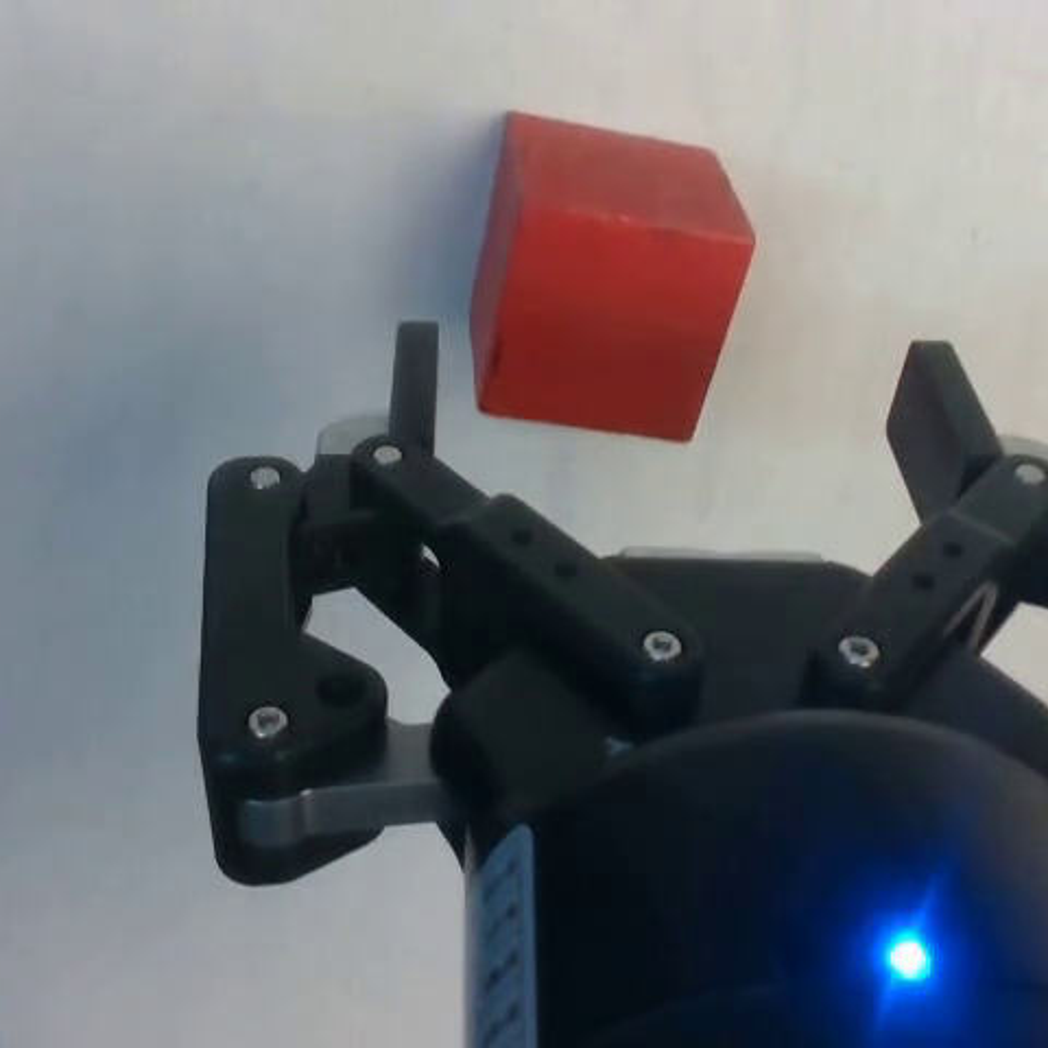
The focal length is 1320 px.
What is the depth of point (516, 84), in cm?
29.6
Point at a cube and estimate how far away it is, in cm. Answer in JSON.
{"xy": [610, 276], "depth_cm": 26.7}
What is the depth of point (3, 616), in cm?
37.6
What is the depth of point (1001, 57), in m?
0.298
